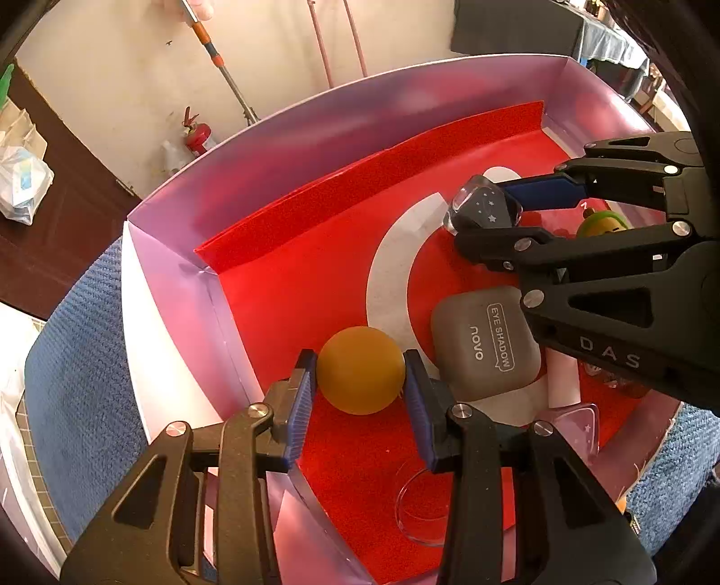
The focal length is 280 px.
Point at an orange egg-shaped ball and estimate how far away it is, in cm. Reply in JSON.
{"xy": [360, 370], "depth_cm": 10.4}
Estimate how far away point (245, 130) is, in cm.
9.7
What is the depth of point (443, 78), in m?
0.110
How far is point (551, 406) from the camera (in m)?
0.099
